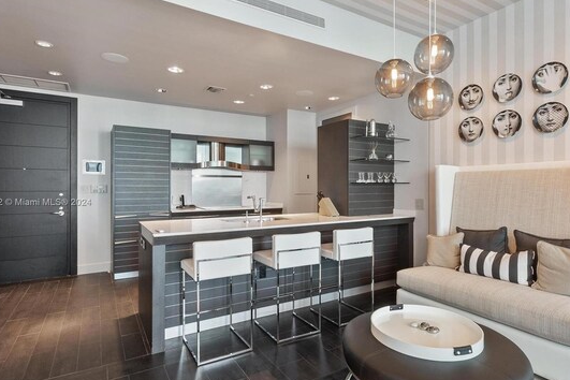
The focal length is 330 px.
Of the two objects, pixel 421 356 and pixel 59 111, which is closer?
pixel 421 356

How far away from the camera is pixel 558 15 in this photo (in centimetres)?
294

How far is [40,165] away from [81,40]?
2441 millimetres

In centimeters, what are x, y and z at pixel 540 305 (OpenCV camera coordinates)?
(173, 78, 210)

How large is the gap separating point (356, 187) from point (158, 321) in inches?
109

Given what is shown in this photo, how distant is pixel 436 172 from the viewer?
142 inches

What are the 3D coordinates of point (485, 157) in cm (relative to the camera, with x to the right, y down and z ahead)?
(221, -36, 351)

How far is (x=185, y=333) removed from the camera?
288 cm

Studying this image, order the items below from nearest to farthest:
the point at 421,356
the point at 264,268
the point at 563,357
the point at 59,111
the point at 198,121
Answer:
the point at 421,356, the point at 563,357, the point at 264,268, the point at 59,111, the point at 198,121

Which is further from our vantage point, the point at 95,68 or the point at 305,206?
the point at 305,206

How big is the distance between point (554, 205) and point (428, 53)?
1799 millimetres

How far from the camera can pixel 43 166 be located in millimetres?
4804

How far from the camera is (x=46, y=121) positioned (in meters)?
4.85

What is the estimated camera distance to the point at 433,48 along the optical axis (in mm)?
2185

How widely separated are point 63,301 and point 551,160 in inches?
210

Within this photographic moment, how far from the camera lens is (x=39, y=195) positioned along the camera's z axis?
4774mm

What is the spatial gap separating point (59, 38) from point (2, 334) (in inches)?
108

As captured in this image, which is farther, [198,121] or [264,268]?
[198,121]

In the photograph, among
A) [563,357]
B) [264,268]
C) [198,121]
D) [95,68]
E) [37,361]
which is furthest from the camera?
[198,121]

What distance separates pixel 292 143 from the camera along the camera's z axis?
6.00 meters

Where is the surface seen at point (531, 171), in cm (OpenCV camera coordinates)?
(231, -17, 296)

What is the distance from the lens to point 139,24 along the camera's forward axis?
292 cm

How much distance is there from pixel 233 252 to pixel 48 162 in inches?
152
